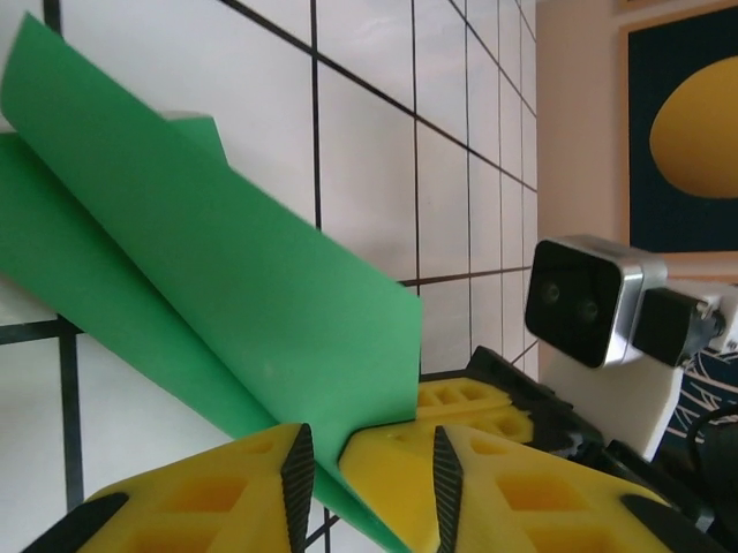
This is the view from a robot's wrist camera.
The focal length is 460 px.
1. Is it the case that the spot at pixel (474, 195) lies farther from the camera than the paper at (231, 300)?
yes
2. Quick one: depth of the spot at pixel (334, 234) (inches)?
around 7.9 in
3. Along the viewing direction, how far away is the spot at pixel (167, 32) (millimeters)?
around 128 mm
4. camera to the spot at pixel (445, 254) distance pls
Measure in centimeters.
around 31.7 cm
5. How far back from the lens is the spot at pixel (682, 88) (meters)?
around 0.594 m
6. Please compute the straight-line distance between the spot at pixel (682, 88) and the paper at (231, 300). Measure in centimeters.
around 70.8 cm
